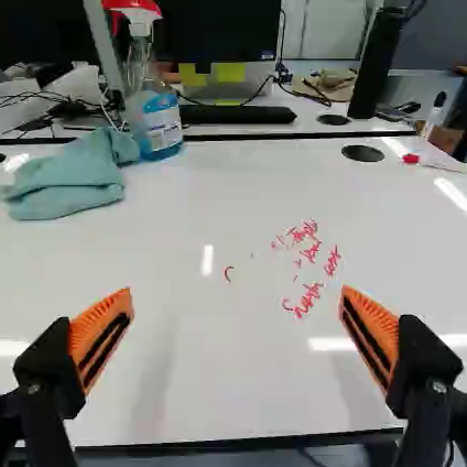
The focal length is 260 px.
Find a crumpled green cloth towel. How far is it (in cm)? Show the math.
Pixel: (68, 182)
Edge pixels: (8, 210), (136, 152)
Size in the image = sqrt((136 - 8)^2 + (210 - 152)^2) = 141 px
Actual size: about 23.8 cm
Distance = focal length * actual size / size in the image = 260 * 23.8 / 141 = 43.9 cm
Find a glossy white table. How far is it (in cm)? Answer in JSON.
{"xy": [166, 217], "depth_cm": 39.9}
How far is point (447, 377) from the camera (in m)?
0.105
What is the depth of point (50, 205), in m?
0.395
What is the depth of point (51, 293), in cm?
28.2
